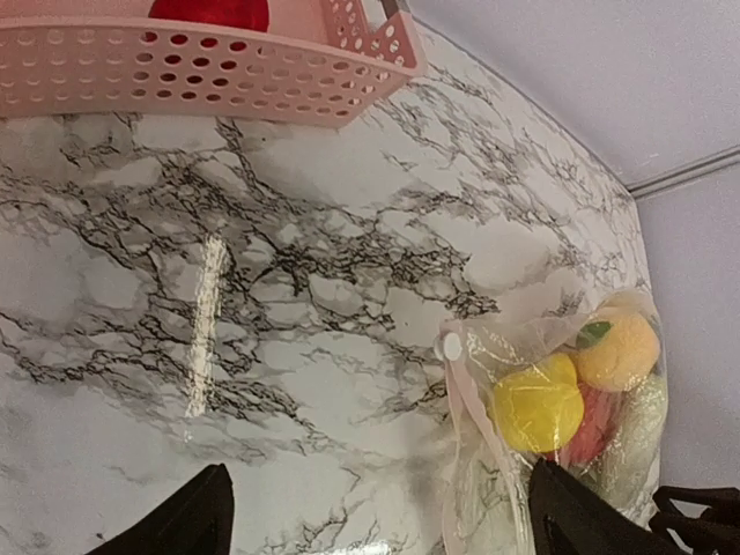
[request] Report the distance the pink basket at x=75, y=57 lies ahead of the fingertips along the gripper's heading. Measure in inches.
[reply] around 4 inches
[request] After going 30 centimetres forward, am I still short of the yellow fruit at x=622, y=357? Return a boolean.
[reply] false
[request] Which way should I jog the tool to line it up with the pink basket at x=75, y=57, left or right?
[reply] left
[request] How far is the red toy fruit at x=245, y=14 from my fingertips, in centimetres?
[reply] around 23 centimetres
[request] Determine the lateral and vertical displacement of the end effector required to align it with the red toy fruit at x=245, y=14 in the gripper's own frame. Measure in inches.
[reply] left 3 inches and up 6 inches
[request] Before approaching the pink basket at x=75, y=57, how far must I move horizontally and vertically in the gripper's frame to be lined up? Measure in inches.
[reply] left 6 inches and up 5 inches
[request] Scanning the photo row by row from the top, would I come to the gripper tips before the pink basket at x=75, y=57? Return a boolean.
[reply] false
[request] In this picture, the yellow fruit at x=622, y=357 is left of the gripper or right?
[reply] right
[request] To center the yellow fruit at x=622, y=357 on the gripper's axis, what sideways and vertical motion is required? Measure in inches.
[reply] right 8 inches and down 3 inches
